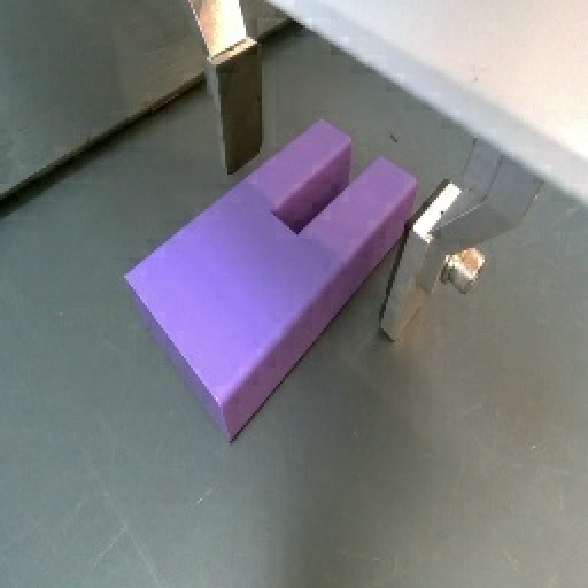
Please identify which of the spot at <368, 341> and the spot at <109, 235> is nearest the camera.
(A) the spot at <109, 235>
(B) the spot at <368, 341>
B

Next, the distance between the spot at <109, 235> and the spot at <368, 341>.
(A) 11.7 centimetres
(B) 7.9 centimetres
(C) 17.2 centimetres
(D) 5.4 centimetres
A

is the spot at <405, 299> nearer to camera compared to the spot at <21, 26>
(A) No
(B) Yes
B

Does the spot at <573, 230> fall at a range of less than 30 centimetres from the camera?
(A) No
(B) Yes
B

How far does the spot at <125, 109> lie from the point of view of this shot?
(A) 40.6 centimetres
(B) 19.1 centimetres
B

